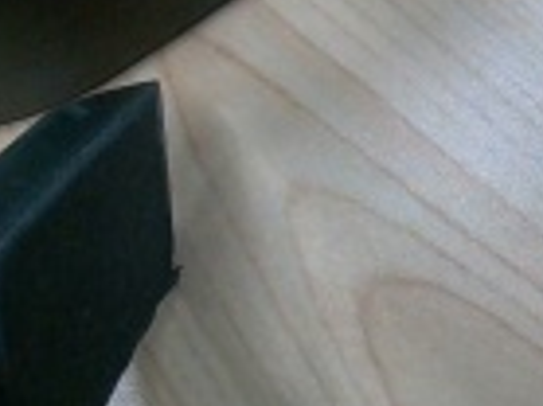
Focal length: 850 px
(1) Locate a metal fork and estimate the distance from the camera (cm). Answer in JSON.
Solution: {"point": null, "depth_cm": null}
(2) the depth at pixel (162, 173), in cm? A rough figure will do. Answer in JSON.
Solution: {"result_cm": 9}
